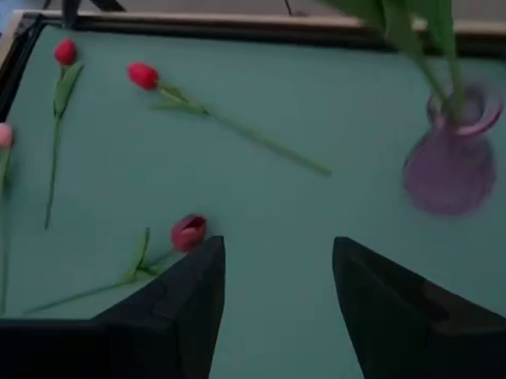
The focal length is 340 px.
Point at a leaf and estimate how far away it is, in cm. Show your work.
Pixel: (64, 85)
Edge pixels: (54, 112), (75, 63)
Apparent size = √((75 - 54)² + (112 - 63)²) = 53 px
Physical size ≈ 9.2 cm
Distance = focal length × physical size / apparent size = 340 × 9.2 / 53 = 59.0 cm
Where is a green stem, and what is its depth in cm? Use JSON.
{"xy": [55, 142], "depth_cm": 56.2}
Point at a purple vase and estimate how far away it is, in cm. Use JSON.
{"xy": [449, 166], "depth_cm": 24.7}
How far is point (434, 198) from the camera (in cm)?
28.2
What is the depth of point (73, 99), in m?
0.571
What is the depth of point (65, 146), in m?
0.548
